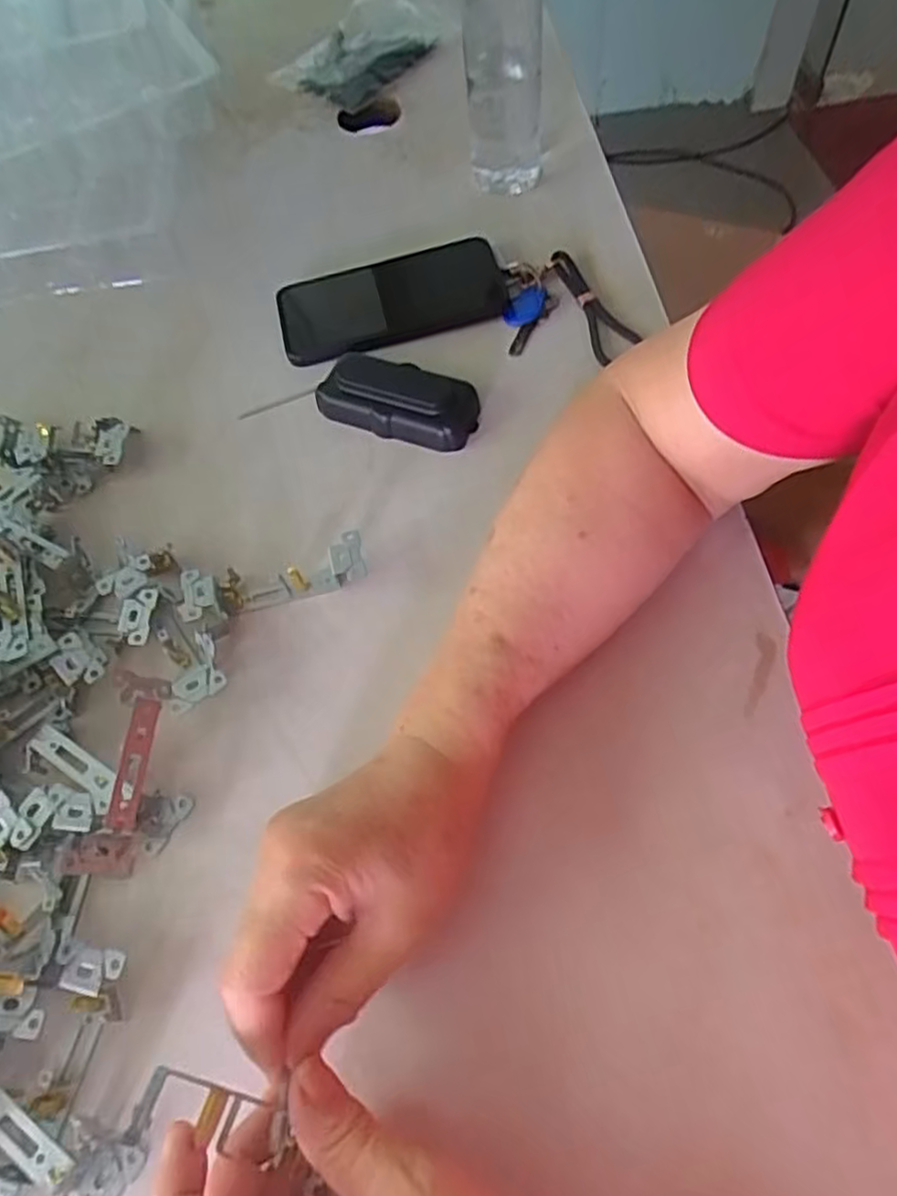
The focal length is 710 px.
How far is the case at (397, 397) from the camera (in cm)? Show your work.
Edge pixels: (319, 384), (479, 422)
Real size ≈ 11.0 cm
Size in the image = sqrt((479 - 319)^2 + (422 - 384)^2) = 164 px
Distance = focal length * real size / size in the image = 710 * 11.0 / 164 = 47.6 cm
